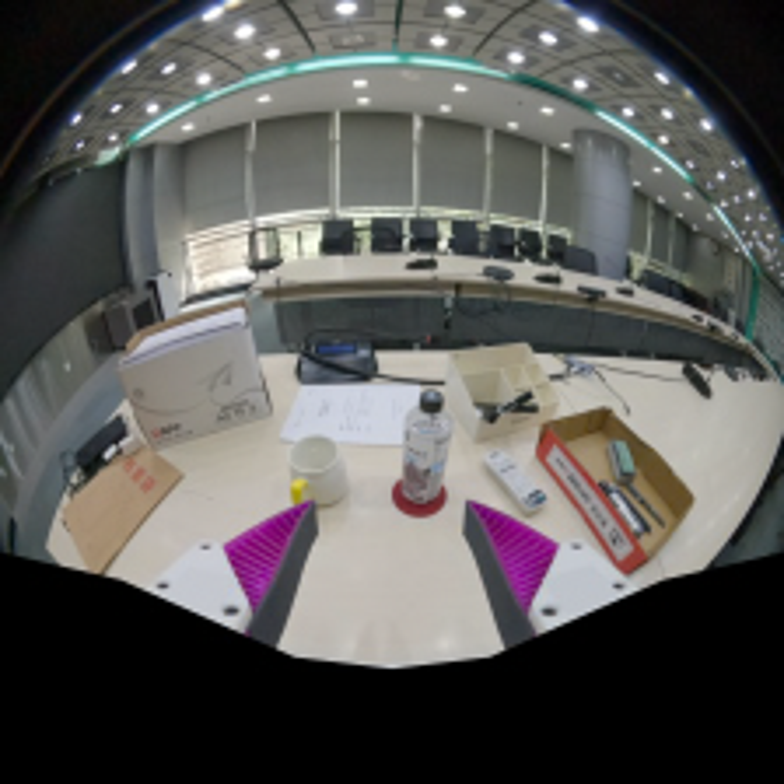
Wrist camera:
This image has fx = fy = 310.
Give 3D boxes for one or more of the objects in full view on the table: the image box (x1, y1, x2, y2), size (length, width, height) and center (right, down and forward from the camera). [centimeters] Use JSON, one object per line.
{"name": "white mug", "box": [290, 434, 346, 508], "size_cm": [9.1, 8.3, 8.5], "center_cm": [-11.6, 13.2, 47.0]}

